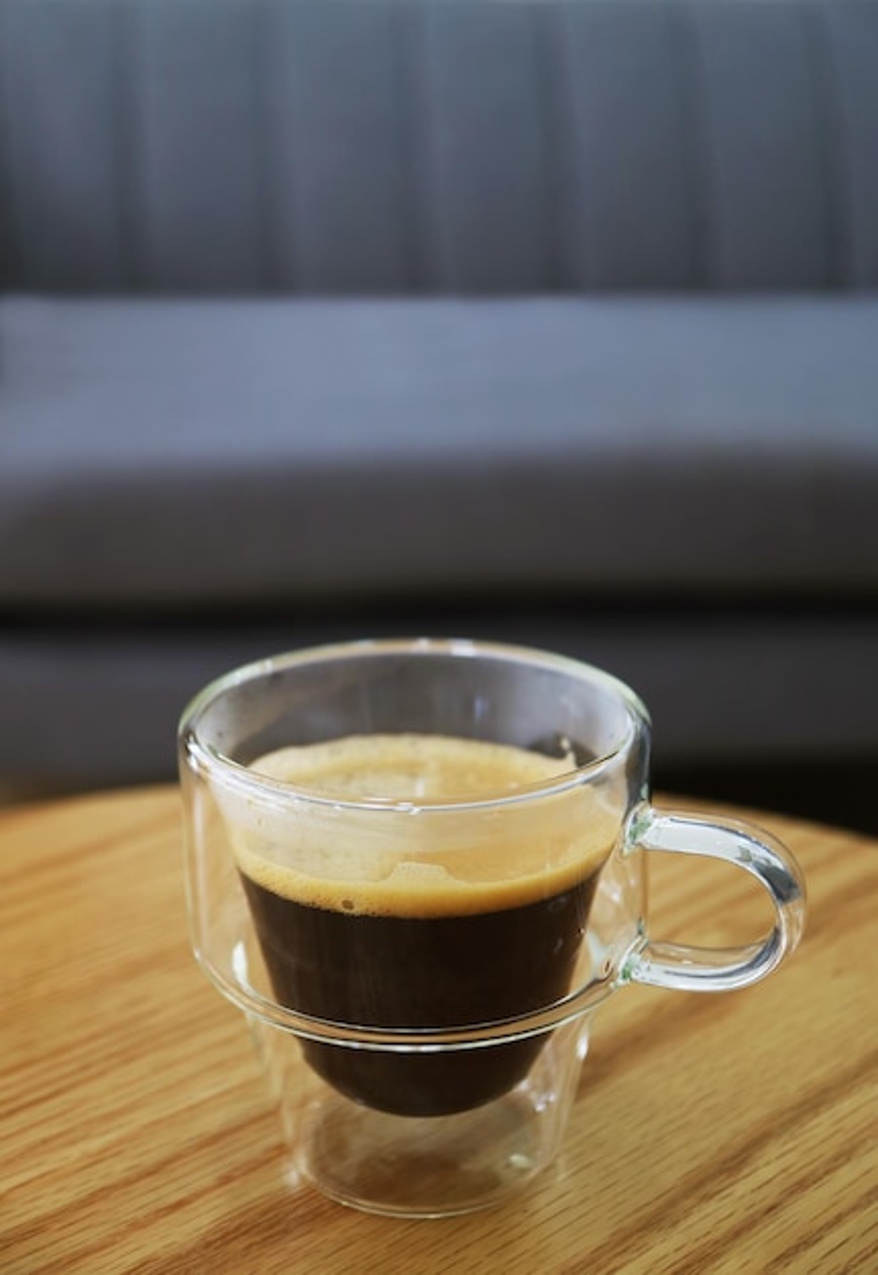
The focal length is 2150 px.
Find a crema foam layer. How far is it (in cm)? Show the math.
Pixel: (422, 836)
Opposite edges: (231, 823), (614, 827)
Apparent size = sqrt((614 - 231)^2 + (827 - 823)^2) = 383 px
Physical size ≈ 6.2 cm
Distance = focal length * physical size / apparent size = 2150 * 6.2 / 383 = 34.8 cm
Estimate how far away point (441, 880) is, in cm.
34.1
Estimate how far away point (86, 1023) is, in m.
0.406
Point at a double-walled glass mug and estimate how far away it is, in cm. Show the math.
Pixel: (436, 903)
Opposite edges: (400, 646), (473, 1208)
Apparent size = sqrt((473 - 400)^2 + (1208 - 646)^2) = 567 px
Physical size ≈ 9.6 cm
Distance = focal length * physical size / apparent size = 2150 * 9.6 / 567 = 36.4 cm
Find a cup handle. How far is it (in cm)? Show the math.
Pixel: (730, 852)
Opposite edges: (714, 990), (724, 819)
Apparent size = sqrt((724 - 714)^2 + (990 - 819)^2) = 171 px
Physical size ≈ 2.9 cm
Distance = focal length * physical size / apparent size = 2150 * 2.9 / 171 = 36.5 cm
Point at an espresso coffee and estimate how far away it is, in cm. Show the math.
Pixel: (420, 915)
Opposite edges: (392, 736), (449, 1111)
Apparent size = sqrt((449 - 392)^2 + (1111 - 736)^2) = 379 px
Physical size ≈ 6.2 cm
Distance = focal length * physical size / apparent size = 2150 * 6.2 / 379 = 35.2 cm
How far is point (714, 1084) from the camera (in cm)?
38.7
